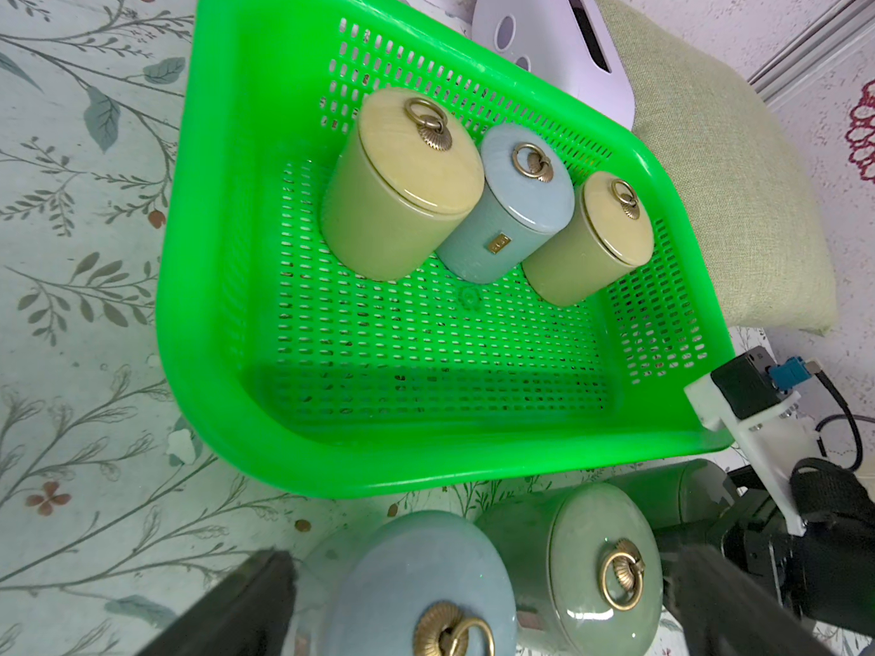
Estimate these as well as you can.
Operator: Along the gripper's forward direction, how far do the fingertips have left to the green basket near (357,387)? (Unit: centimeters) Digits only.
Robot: 15.4
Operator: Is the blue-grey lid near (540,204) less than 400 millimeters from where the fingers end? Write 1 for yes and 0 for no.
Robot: 1
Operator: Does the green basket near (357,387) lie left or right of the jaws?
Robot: left
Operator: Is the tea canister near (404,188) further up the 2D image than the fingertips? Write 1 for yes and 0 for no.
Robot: 1
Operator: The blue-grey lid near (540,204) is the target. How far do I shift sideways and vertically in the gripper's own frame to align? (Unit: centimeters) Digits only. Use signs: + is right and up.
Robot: [2.9, 3.0]
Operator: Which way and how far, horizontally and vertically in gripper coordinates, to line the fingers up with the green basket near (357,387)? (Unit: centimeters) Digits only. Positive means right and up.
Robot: [-8.3, -5.9]
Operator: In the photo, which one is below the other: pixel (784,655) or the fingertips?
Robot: pixel (784,655)
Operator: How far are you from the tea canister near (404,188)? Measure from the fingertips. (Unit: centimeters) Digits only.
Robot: 18.0
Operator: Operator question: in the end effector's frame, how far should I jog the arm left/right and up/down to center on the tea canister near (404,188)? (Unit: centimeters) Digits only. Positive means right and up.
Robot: [-4.7, 4.9]
